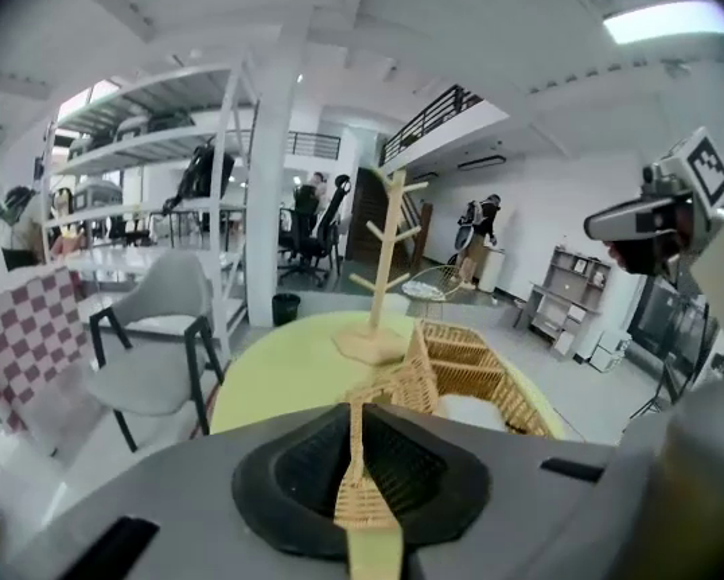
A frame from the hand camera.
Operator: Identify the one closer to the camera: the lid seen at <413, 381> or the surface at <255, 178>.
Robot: the lid seen at <413, 381>
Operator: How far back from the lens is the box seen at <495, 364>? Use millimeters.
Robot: 267 mm
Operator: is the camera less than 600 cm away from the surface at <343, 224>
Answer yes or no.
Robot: yes
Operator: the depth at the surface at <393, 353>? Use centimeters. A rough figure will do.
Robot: 38 cm
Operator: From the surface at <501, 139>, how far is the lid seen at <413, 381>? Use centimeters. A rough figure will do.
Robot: 420 cm
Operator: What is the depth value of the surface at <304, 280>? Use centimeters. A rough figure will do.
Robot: 214 cm
